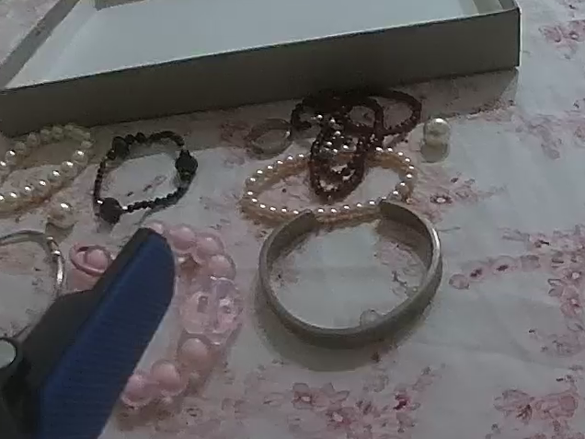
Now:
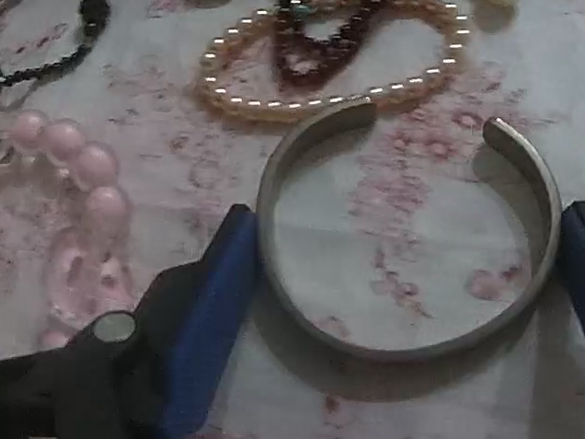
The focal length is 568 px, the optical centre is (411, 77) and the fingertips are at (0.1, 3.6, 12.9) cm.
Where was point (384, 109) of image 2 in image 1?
[388, 203]
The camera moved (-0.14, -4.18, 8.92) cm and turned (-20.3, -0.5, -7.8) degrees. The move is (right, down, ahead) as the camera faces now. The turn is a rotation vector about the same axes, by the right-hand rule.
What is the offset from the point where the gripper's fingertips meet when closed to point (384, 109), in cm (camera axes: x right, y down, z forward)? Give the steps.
In image 1: (388, 203)
Lens distortion: small
Without the rotation = (388, 203) rotated by (20.3, 0.5, 7.8) degrees = (390, -4)
Disparity in y = -4 - 109 = -113 px
Pixels from centre = -4 - 77 = -81 px
Depth = (focal length × move down - pixels from centre × move ahead) / disparity = (568 × (-4.18) - (-81) × 8.92) / (-113) = (-2374.24 - (-722.52)) / (-113) = -1651.72 / (-113) = 14.6 cm
Right of the camera = (x - centre x) × depth / focal length = (384 - 411) × 14.6 / 568 = -0.7 cm
Down from the camera = (y - centre y) × depth / focal length = (109 - 77) × 14.6 / 568 = 0.8 cm
Offset = (right, down, depth) - fingertips = (-0.7, 0.8, 14.6) - (0.1, 3.6, 12.9) = (-0.8, -2.8, 1.7) cm
Would the fingertips close on that exact spot? no
